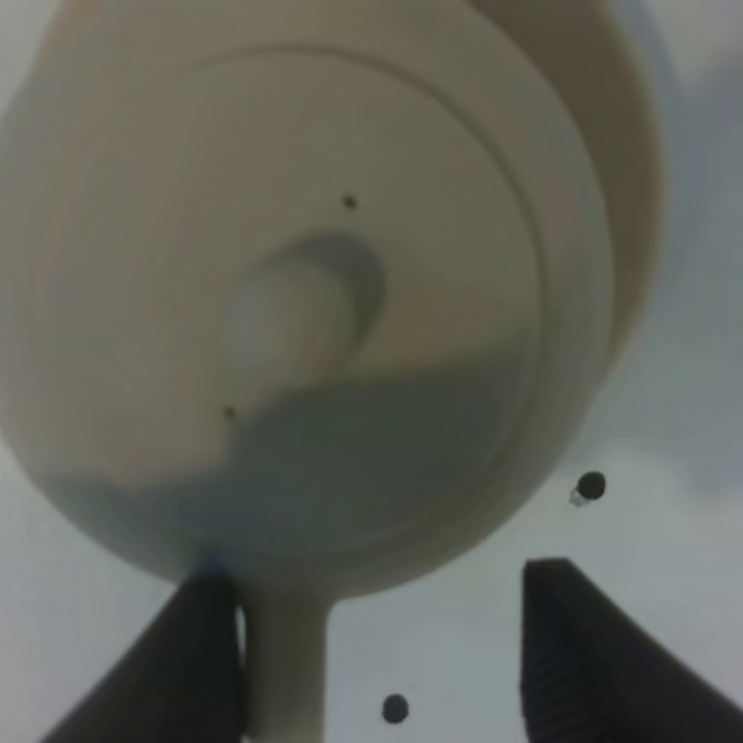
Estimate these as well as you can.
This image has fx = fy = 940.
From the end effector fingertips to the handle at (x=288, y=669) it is 0.012 metres.
